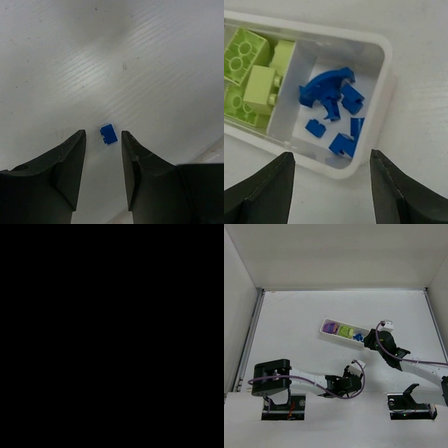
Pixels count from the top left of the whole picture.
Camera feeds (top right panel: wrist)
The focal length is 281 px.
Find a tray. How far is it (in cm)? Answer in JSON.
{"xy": [386, 62], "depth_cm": 17.7}
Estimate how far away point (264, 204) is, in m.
0.093
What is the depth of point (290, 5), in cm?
29.1
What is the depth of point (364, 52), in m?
0.208
